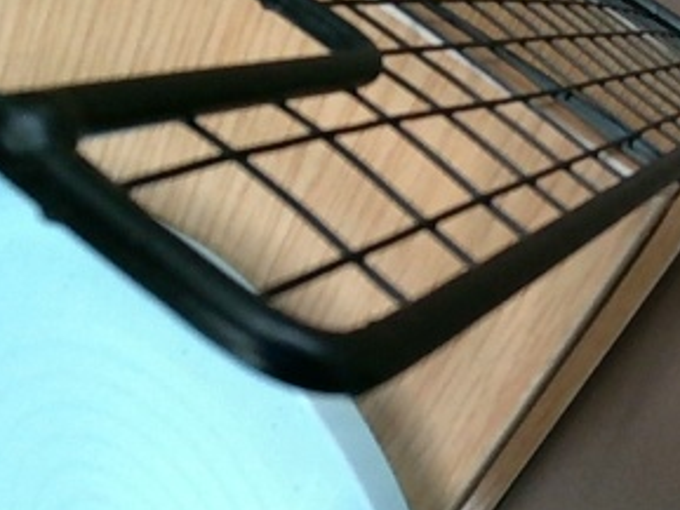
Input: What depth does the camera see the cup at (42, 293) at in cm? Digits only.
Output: not in the image
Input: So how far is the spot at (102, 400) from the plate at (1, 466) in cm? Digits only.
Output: 3.9
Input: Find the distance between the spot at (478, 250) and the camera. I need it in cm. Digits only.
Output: 14.4
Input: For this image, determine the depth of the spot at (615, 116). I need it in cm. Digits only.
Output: 14.9
